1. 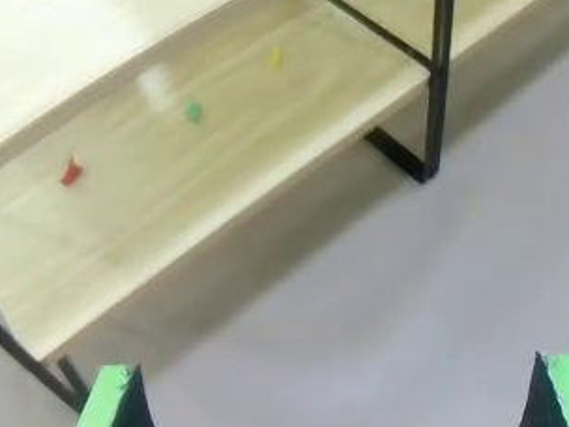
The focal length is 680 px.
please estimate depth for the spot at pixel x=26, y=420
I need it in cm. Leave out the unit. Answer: 60.2
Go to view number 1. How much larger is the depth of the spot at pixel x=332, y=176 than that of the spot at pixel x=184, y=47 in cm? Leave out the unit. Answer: 34.6
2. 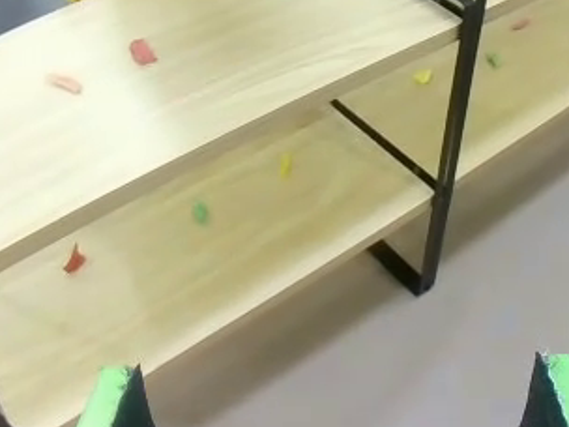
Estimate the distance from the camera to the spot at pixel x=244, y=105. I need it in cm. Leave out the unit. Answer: 39.9
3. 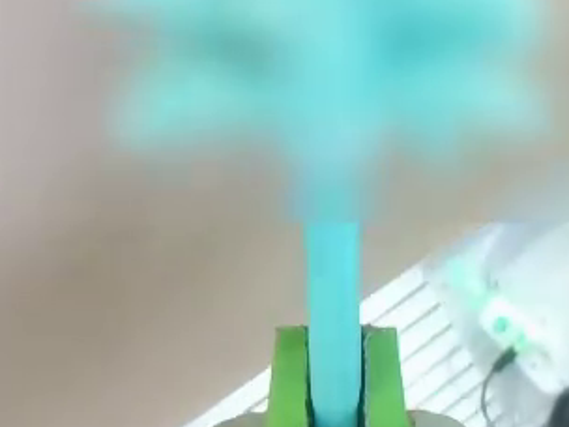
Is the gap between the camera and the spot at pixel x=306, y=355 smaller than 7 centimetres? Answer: No.
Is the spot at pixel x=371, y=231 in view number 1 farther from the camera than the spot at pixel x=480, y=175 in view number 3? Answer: Yes.
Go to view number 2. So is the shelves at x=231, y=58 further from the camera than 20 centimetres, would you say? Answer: Yes.
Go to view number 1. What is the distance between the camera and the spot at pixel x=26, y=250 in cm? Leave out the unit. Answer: 51.5
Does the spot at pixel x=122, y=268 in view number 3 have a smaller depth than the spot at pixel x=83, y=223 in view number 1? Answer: Yes.
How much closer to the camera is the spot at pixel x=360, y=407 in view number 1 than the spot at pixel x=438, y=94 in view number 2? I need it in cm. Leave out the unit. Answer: 9.8
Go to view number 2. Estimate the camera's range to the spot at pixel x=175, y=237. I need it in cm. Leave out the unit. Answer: 57.0
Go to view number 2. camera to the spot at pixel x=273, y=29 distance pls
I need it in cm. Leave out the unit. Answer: 45.1
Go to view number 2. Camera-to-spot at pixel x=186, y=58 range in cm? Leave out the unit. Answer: 43.3
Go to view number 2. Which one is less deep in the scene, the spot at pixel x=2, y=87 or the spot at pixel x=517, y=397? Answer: spot at pixel x=2, y=87
